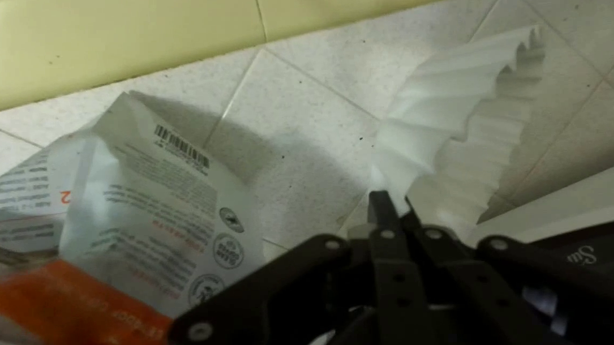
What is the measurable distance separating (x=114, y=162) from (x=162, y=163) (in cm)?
2.5

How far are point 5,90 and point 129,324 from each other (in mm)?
157

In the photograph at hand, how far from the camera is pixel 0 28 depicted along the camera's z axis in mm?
191

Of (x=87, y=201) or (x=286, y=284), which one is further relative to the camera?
(x=87, y=201)

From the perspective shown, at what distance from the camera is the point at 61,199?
15.8cm

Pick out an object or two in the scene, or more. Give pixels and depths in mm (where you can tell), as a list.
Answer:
- speckled tiled counter [311,143]: 254 mm
- cupcake liners [450,122]

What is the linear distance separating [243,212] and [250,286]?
0.346 ft

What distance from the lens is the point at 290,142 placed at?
251mm

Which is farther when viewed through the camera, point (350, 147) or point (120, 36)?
point (350, 147)

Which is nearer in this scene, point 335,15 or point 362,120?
point 335,15

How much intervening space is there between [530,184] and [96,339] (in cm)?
30.3

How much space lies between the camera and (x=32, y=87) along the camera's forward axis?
0.20 metres

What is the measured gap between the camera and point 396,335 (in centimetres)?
7.5

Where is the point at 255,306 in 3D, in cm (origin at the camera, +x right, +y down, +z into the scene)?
(-1.2, 3.2, 9.3)

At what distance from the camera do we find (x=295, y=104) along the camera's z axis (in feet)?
0.79

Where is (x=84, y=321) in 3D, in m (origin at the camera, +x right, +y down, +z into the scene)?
(-0.062, 0.041, 0.110)

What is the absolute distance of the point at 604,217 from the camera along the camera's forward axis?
0.25 metres

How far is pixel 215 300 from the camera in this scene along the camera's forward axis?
95 mm
